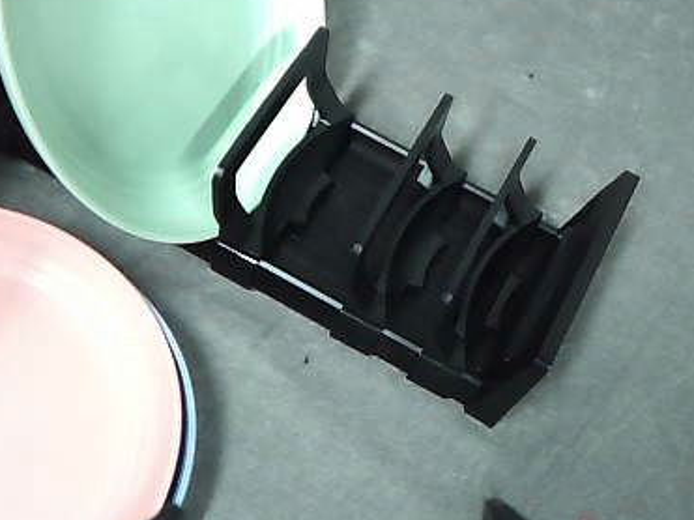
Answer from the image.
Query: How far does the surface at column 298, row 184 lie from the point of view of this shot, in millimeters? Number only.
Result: 455
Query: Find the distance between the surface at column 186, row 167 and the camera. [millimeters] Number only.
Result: 429
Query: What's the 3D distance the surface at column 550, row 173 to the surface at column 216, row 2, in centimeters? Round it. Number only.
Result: 21
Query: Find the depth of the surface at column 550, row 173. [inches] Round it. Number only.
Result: 20
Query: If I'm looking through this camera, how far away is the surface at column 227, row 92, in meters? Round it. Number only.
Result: 0.45
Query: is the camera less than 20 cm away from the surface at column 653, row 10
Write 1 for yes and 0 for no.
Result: 0
